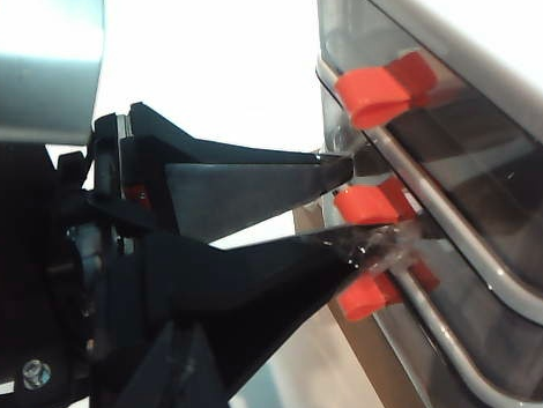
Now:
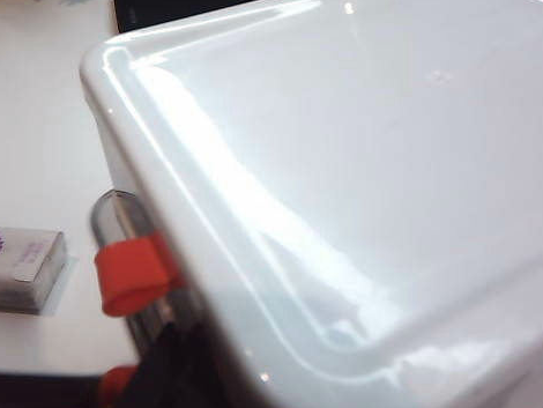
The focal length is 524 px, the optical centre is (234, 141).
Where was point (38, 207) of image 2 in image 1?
[184, 122]
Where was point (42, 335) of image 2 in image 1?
hidden
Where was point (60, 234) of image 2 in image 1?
hidden
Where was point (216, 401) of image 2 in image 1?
on the gripper
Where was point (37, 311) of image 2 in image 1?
hidden
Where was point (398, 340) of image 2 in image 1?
out of view
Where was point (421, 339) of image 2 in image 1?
out of view
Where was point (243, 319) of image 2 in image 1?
out of view
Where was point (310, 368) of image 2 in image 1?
out of view
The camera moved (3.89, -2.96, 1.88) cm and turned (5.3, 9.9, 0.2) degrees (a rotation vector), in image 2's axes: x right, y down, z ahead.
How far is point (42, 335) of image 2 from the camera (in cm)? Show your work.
In image 1: hidden, so can't triangulate
Depth ≈ 35.8 cm
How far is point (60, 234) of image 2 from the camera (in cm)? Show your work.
In image 1: hidden, so can't triangulate
Depth ≈ 39.1 cm
